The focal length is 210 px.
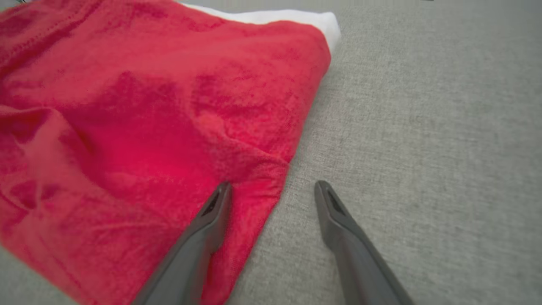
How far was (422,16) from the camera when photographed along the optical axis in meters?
0.15

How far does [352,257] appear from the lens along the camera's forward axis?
68mm

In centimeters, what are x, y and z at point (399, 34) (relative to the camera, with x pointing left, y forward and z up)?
(-9.1, 14.3, 9.5)

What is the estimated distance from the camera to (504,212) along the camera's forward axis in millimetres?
77

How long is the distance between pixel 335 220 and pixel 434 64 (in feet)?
0.39

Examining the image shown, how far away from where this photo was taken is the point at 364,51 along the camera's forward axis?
0.14 m

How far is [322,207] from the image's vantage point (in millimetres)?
90

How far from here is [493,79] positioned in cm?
10.8

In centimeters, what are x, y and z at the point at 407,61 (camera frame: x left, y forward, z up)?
(-8.7, 12.9, 6.9)

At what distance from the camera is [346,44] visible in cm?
15.2

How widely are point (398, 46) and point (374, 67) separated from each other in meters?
0.02

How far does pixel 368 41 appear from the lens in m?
0.15
